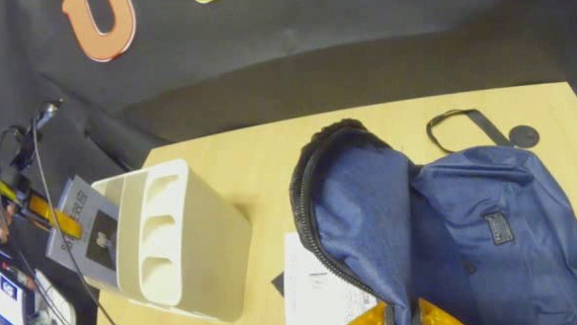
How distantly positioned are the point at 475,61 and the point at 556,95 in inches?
7.46

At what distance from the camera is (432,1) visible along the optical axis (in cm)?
43.9

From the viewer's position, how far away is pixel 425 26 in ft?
1.561

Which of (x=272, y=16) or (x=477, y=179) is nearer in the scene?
(x=477, y=179)

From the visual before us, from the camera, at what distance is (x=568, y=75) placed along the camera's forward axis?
0.451 meters

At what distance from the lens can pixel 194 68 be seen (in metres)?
0.715

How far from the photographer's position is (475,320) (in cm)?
27.3

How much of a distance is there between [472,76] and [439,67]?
0.075 metres

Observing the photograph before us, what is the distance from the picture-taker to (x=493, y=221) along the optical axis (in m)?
0.343

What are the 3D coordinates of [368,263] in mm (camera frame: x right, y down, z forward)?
(34, 52, 138)

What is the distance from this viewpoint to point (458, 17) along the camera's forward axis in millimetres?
442

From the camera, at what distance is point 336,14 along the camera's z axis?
0.520m

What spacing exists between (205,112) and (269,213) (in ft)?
1.254

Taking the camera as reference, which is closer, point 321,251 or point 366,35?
point 321,251

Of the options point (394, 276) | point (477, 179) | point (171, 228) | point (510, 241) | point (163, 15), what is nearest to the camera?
point (394, 276)

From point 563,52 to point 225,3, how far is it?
661mm

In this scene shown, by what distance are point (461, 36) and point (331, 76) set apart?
266 mm

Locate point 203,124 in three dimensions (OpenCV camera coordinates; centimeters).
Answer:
(-24.1, -11.7, 87.6)

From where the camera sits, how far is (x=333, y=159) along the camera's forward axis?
0.600ft

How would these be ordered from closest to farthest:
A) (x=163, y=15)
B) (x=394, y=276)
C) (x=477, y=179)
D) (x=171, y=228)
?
(x=394, y=276), (x=477, y=179), (x=171, y=228), (x=163, y=15)

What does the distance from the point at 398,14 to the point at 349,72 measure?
16.6cm

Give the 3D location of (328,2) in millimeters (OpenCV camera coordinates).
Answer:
(46, -316, 508)
